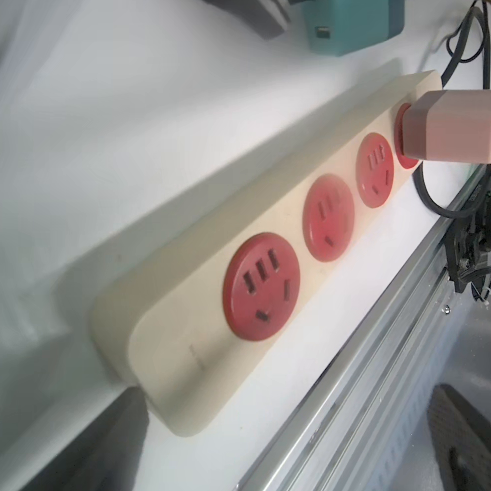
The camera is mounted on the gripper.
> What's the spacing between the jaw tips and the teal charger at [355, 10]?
Approximately 154 millimetres
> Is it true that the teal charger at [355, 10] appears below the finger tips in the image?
No
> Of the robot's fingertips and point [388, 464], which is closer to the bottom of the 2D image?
Point [388, 464]
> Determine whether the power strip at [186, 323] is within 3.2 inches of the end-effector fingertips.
Yes
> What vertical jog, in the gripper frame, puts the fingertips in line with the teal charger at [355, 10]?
Up by 96 millimetres
